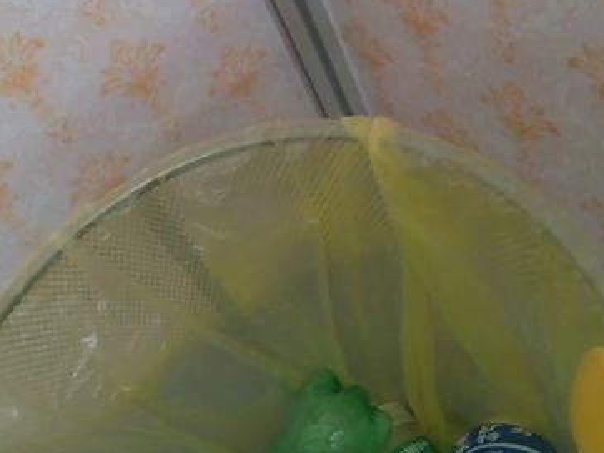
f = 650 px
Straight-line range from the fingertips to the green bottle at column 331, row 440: 321 mm.
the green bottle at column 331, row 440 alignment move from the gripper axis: Right by 50 mm, then down by 252 mm.
